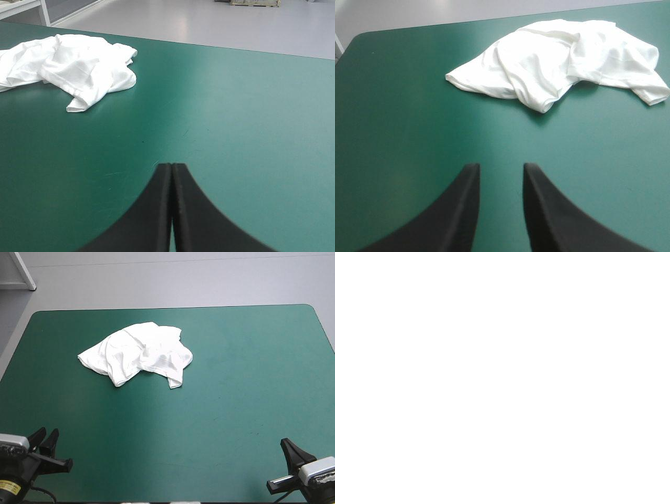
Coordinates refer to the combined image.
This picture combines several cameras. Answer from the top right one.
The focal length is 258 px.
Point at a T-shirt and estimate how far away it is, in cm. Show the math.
Position in the image: (565, 55)
Opposite edges: (448, 73), (658, 58)
Apparent size = √((658 − 448)² + (73 − 58)²) = 211 px
Real size ≈ 39.6 cm
Depth = focal length × real size ÷ apparent size = 258 × 39.6 ÷ 211 = 48.4 cm
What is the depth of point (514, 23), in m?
0.672
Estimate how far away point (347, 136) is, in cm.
42.0
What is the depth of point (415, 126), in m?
0.426
